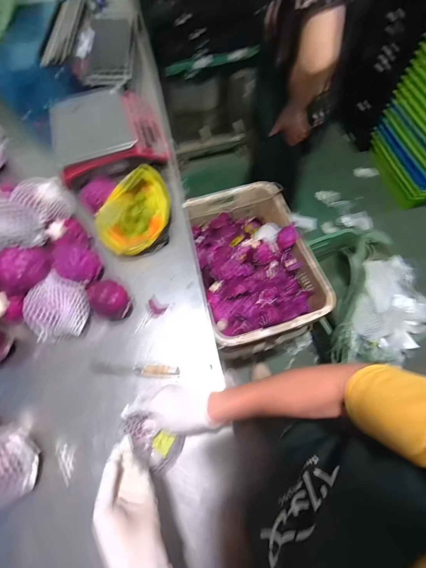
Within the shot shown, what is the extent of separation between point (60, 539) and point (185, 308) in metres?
0.476

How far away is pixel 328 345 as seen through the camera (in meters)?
1.266

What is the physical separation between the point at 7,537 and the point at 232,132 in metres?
2.233

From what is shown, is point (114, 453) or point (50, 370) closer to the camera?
point (114, 453)

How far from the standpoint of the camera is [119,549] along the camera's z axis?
0.281 meters

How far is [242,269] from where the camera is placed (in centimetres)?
88.5

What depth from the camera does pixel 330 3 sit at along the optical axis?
576mm

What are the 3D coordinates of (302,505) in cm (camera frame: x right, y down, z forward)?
(9.6, 23.8, 27.8)

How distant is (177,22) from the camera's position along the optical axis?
121.1 centimetres

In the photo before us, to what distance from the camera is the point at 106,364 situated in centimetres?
59.3

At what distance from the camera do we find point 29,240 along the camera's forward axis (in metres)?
0.597

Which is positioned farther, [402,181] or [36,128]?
[402,181]

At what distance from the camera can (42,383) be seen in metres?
0.580

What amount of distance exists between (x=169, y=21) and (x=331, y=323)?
1.541m

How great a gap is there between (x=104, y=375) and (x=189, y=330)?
0.213 m

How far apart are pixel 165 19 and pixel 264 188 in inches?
36.74

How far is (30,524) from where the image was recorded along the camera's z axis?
469 mm

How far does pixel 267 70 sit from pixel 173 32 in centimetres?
75.3

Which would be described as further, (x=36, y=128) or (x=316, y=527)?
(x=36, y=128)

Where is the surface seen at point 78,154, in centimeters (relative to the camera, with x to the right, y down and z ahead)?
(-42.6, -41.1, 83.1)

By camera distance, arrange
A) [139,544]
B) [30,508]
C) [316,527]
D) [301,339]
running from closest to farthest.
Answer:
[316,527] < [139,544] < [30,508] < [301,339]

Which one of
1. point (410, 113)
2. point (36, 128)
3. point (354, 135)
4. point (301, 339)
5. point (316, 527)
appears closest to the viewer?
point (316, 527)

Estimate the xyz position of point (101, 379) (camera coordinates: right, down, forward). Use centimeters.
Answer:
(-24.9, 21.3, 58.1)
